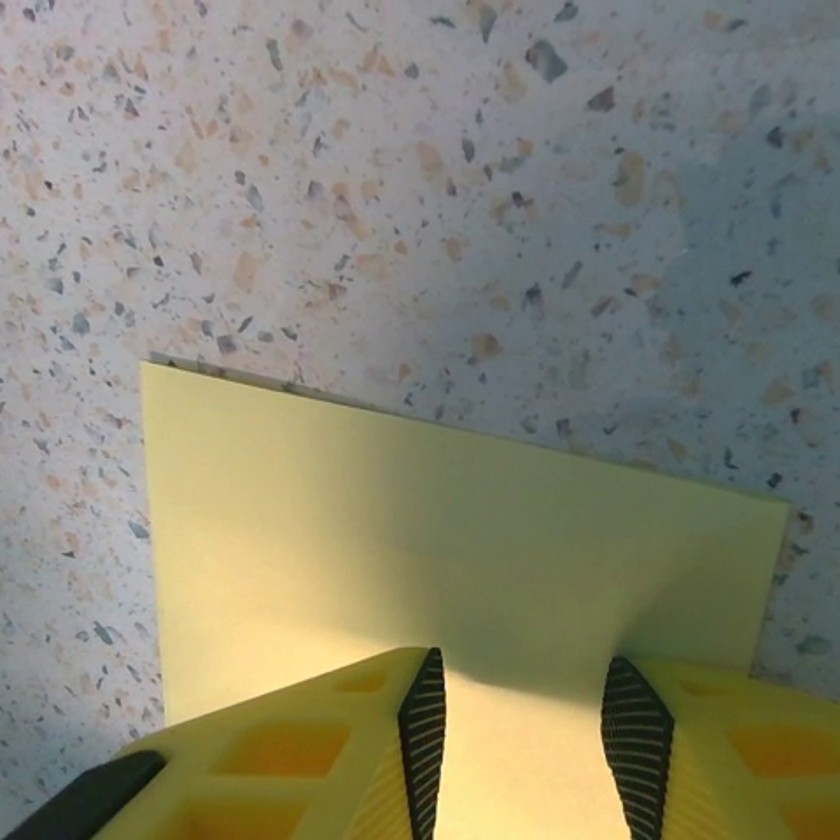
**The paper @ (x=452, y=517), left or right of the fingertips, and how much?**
1.1 cm left

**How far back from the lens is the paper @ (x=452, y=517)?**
9.3 cm

